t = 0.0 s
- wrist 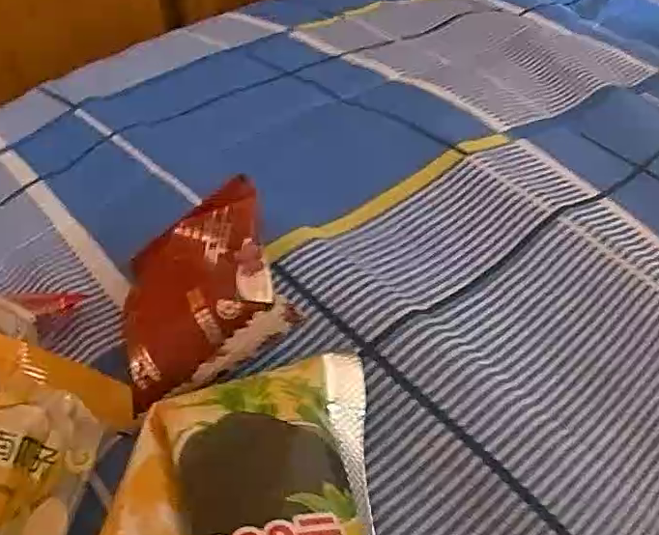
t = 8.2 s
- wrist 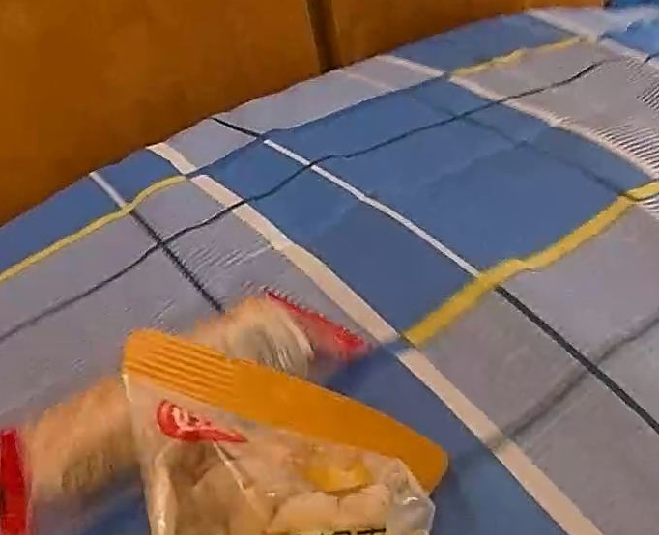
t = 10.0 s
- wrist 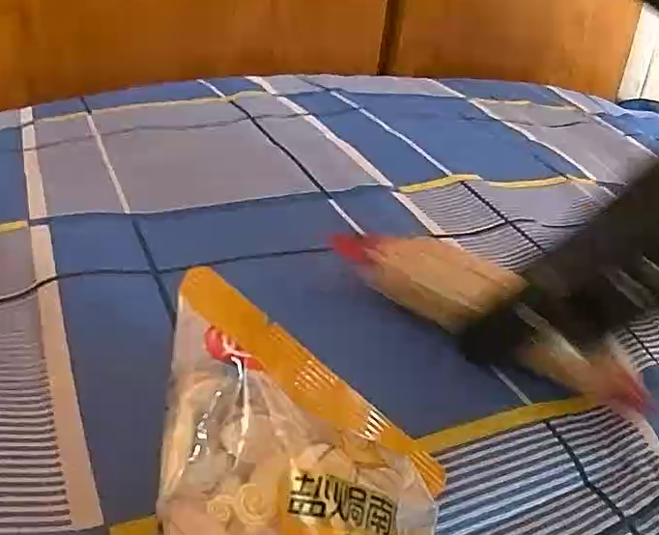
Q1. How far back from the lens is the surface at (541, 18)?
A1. The surface at (541, 18) lies at roughly 621 mm from the camera.

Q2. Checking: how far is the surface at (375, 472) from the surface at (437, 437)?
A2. The direct distance between the surface at (375, 472) and the surface at (437, 437) works out to 60 mm.

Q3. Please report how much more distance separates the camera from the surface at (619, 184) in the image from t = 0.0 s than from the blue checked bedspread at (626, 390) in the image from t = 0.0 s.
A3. The depth gap between the blue checked bedspread at (626, 390) in the image from t = 0.0 s and the farther surface at (619, 184) in the image from t = 0.0 s is 79 mm.

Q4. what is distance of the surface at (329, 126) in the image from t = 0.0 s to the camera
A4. As far as I can tell, the surface at (329, 126) in the image from t = 0.0 s is 251 mm from the camera.

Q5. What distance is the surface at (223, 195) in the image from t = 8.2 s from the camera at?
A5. The surface at (223, 195) in the image from t = 8.2 s appears at a camera distance of 274 mm.

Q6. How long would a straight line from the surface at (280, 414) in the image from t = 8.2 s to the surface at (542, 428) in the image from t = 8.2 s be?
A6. The distance from the surface at (280, 414) in the image from t = 8.2 s to the surface at (542, 428) in the image from t = 8.2 s is 87 mm.

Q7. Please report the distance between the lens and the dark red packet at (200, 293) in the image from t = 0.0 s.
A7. The dark red packet at (200, 293) in the image from t = 0.0 s appears at a camera distance of 148 mm.

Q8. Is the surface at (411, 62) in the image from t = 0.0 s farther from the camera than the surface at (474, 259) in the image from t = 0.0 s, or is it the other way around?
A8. Measured from the camera, the farther of the surface at (411, 62) in the image from t = 0.0 s and the surface at (474, 259) in the image from t = 0.0 s is the surface at (411, 62) in the image from t = 0.0 s.

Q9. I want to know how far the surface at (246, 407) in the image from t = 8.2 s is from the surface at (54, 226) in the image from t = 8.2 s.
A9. The surface at (246, 407) in the image from t = 8.2 s and the surface at (54, 226) in the image from t = 8.2 s are 224 mm apart.

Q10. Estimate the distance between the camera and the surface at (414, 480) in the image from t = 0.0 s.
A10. The estimated depth of the surface at (414, 480) in the image from t = 0.0 s from the camera is 135 mm.

